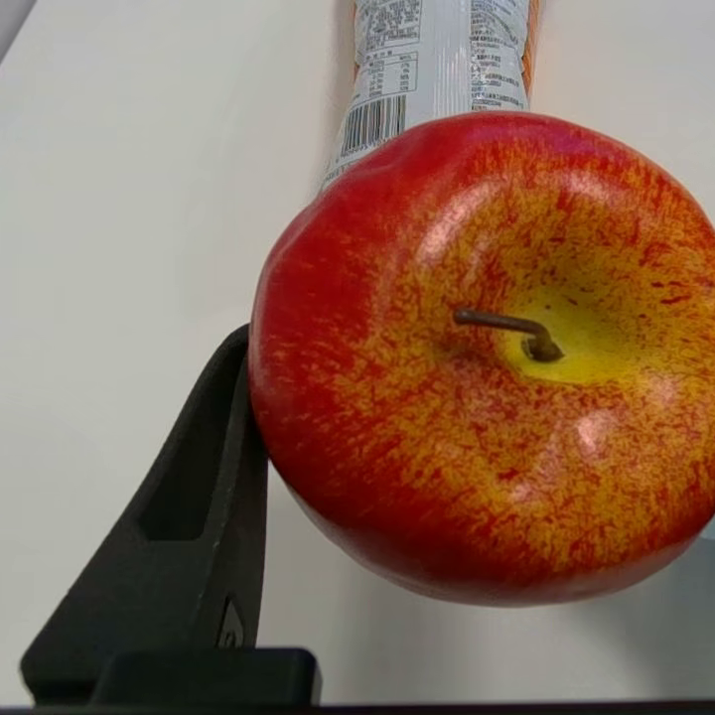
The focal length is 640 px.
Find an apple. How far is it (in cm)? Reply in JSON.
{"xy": [499, 357], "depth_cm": 8.4}
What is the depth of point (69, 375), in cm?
24.6
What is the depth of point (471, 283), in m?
0.084
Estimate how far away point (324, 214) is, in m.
0.087
